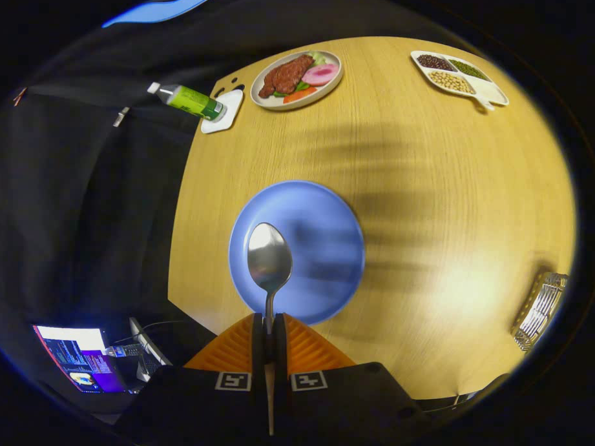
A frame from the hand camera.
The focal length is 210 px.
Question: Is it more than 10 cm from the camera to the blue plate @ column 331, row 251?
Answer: Yes

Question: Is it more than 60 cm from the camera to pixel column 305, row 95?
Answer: No

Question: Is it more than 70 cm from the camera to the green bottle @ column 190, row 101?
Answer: No

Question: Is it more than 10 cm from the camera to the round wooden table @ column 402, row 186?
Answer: Yes

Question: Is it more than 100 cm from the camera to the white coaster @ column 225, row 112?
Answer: No

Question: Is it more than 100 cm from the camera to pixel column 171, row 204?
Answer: No

